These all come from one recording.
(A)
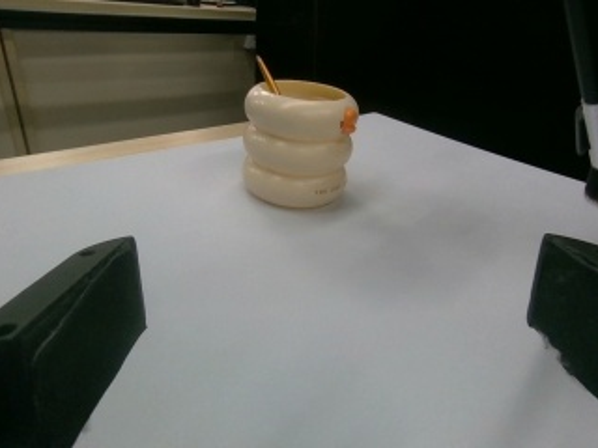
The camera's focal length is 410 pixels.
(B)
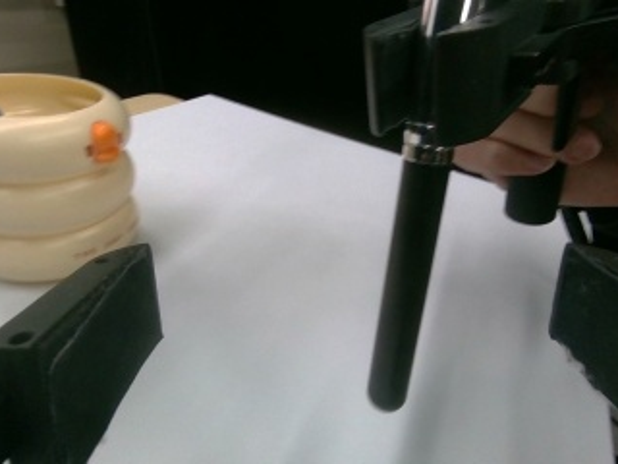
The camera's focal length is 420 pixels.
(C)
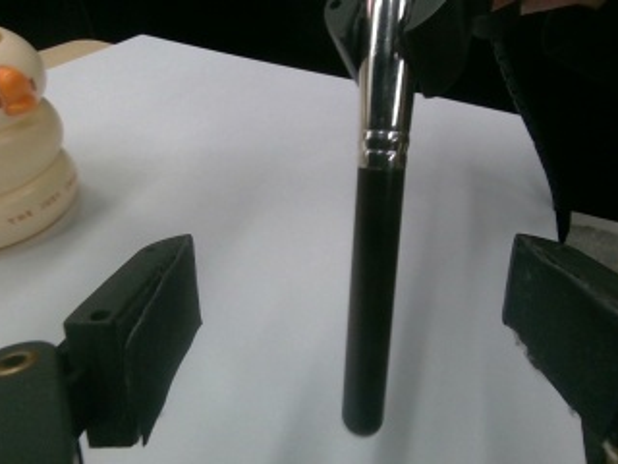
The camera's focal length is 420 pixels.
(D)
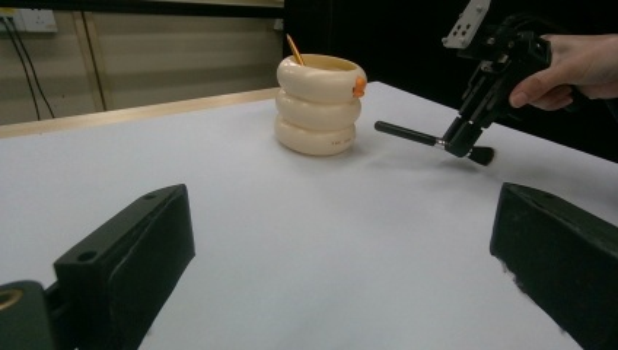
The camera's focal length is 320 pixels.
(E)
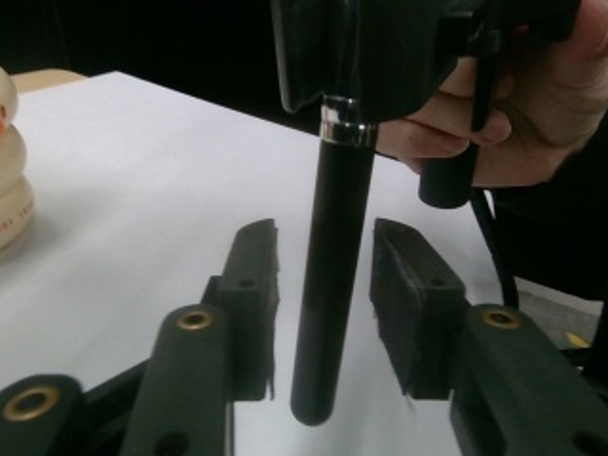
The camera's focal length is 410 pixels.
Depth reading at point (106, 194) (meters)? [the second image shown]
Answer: approx. 0.242 m
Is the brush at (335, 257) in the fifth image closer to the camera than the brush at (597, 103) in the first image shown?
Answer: yes
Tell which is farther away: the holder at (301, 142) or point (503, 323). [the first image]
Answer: the holder at (301, 142)
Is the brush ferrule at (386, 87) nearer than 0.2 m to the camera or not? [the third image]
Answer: yes
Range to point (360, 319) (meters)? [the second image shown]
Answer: approx. 0.262 m
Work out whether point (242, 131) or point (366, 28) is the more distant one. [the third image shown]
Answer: point (242, 131)
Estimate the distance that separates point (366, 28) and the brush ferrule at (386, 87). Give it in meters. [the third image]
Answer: approx. 0.015 m
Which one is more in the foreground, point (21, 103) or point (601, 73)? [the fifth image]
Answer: point (601, 73)
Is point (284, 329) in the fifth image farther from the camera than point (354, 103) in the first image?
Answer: no
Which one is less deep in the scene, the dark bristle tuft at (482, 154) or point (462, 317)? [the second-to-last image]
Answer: point (462, 317)
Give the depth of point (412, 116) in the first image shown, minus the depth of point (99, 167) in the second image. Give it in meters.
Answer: 0.974 m
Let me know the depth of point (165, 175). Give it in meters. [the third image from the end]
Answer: approx. 0.305 m
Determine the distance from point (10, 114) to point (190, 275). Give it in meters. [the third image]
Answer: approx. 0.171 m
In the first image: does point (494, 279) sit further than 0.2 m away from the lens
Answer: yes
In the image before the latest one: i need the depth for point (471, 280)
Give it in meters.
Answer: approx. 0.235 m
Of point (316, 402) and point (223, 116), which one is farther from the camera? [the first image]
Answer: point (223, 116)
